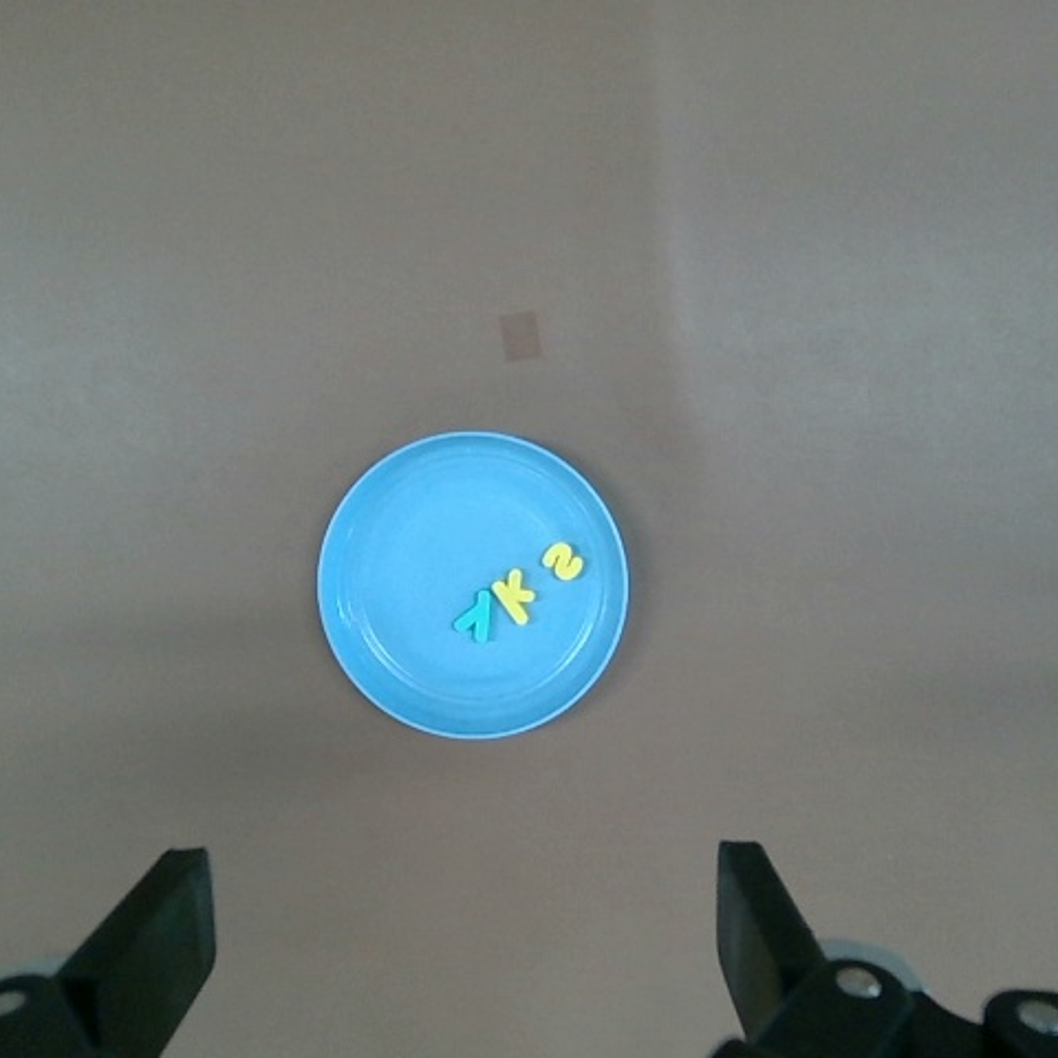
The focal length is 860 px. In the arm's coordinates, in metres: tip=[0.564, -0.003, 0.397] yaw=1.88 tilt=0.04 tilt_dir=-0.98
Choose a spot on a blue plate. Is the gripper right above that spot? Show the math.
Blue plate: at (430, 534)
Going straight down, the gripper lands at: (531, 573)
Offset right in the image: about -0.065 m
Offset up in the image: about 0.027 m
Image right, in the arm's axes = (cos(yaw), sin(yaw)) = (cos(1.88), sin(1.88)) = (-0.304, 0.953)
Image up, in the arm's axes = (-sin(yaw), cos(yaw)) = (-0.953, -0.304)
Move = offset right * image right + offset up * image up = -0.065 * (-0.304, 0.953) + 0.027 * (-0.953, -0.304) = (-0.006, -0.070) m
Goal = tip + move = (0.564, -0.003) + (-0.006, -0.070) = (0.558, -0.073) m
Length of the move = sqrt((-0.006)^2 + (-0.070)^2) = 0.070 m
Lined up (within 0.02 m)? 0.070 >= 0.02, so no
